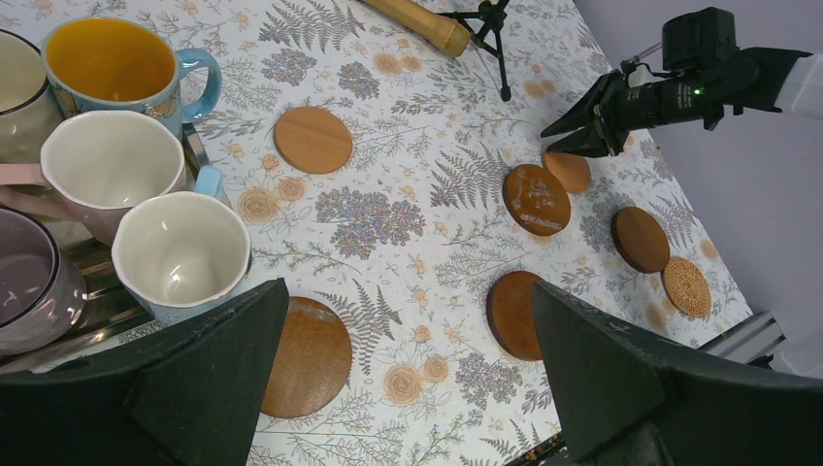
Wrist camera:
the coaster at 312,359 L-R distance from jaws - 9.2 cm to the left
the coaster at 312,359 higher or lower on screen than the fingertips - Lower
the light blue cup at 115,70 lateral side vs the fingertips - Left
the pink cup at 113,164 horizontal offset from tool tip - 23.8 cm to the left
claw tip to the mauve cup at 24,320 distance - 27.6 cm
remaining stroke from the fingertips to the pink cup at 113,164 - 17.5 cm
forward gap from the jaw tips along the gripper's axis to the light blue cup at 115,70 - 25.6 cm
